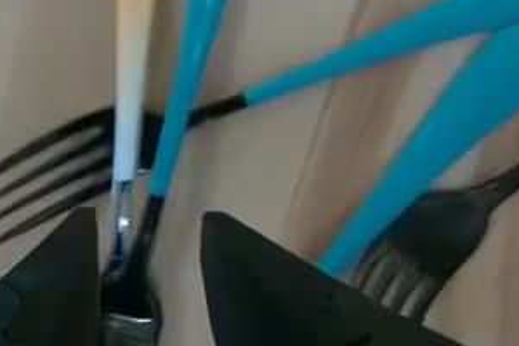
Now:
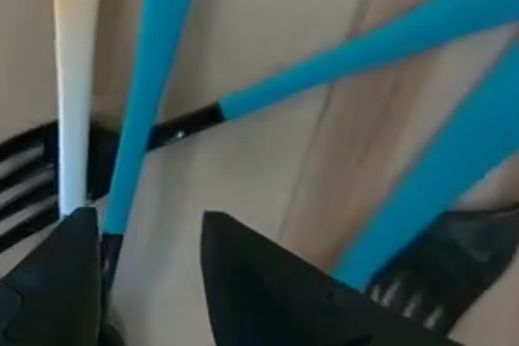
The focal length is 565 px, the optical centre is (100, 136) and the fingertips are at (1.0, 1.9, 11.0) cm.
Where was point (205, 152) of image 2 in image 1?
[232, 133]
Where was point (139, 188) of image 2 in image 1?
[178, 161]
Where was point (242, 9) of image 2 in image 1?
[264, 16]
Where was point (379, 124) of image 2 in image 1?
[371, 115]
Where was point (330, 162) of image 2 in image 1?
[332, 145]
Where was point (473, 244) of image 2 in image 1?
[450, 220]
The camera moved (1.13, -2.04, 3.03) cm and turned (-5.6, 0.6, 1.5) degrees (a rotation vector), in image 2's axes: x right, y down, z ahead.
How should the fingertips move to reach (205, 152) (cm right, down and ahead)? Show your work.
Same point in image 1: (232, 133)
Lens distortion: small
Corrected for the turn = (232, 133) rotated by (5.6, -0.6, -1.5) degrees = (226, 74)
Disparity in y = 74 - 152 = -78 px
Pixels from centre = 74 - 136 = -62 px
Depth = (focal length * move down - pixels from centre * move ahead) / disparity = (565 * (-2.04) - (-62) * 3.03) / (-78) = (-1152.6 - (-187.86)) / (-78) = -964.74 / (-78) = 12.4 cm
Right of the camera = (x - centre x) * depth / focal length = (205 - 100) * 12.4 / 565 = 2.3 cm
Down from the camera = (y - centre y) * depth / focal length = (152 - 136) * 12.4 / 565 = 0.4 cm
Offset = (right, down, depth) - fingertips = (2.3, 0.4, 12.4) - (1.0, 1.9, 11.0) = (1.3, -1.5, 1.4) cm
Between the fingers? no
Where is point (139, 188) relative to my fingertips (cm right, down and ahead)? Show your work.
Same point in image 1: (178, 161)
Lens distortion: small
Corrected for the turn = (178, 161) rotated by (5.6, -0.6, -1.5) degrees = (172, 104)
Disparity in y = 104 - 188 = -84 px
Pixels from centre = 104 - 136 = -32 px
Depth = (focal length * move down - pixels from centre * move ahead) / disparity = (565 * (-2.04) - (-32) * 3.03) / (-84) = (-1152.6 - (-96.96)) / (-84) = -1055.64 / (-84) = 12.6 cm
Right of the camera = (x - centre x) * depth / focal length = (139 - 100) * 12.6 / 565 = 0.9 cm
Down from the camera = (y - centre y) * depth / focal length = (188 - 136) * 12.6 / 565 = 1.2 cm
Offset = (right, down, depth) - fingertips = (0.9, 1.2, 12.6) - (1.0, 1.9, 11.0) = (-0.1, -0.7, 1.6) cm
Between the fingers? no
